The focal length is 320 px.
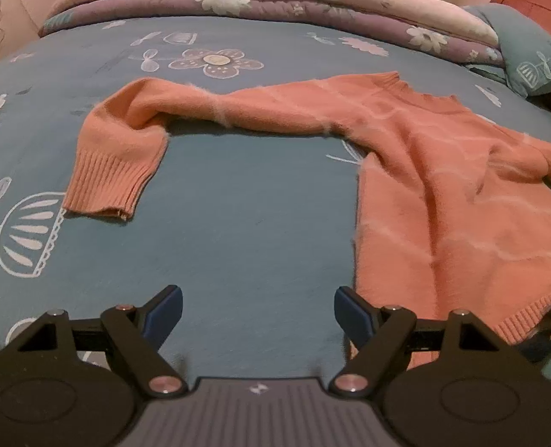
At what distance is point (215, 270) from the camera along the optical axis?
0.780ft

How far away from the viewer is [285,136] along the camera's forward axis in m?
0.374

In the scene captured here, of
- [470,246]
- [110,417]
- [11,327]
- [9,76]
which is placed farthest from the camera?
[9,76]

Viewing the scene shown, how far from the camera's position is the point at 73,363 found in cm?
6.0

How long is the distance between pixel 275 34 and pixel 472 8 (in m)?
1.035

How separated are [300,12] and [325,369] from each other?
103.7 cm

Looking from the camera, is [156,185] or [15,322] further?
[156,185]

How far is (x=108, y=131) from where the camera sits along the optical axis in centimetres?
27.7

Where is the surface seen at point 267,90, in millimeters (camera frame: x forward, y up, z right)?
(427, 190, -9)

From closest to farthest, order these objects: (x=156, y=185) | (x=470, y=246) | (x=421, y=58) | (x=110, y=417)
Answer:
(x=110, y=417) → (x=470, y=246) → (x=156, y=185) → (x=421, y=58)

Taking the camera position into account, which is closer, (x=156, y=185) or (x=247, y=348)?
(x=247, y=348)

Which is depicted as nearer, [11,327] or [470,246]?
[11,327]

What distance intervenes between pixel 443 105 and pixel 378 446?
0.616m

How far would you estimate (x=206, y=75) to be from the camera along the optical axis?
0.486m

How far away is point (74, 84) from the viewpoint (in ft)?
1.444

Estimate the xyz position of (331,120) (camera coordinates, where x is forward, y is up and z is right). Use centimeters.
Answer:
(37.8, 12.9, 7.1)

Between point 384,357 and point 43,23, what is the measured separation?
1444 mm

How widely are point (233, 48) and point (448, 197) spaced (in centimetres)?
55.3

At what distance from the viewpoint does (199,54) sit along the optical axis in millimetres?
562

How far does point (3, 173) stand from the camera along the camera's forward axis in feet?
0.901

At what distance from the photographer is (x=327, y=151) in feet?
1.190

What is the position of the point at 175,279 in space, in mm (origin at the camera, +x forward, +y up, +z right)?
(227, -42, -74)

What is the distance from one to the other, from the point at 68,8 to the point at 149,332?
1.322 metres
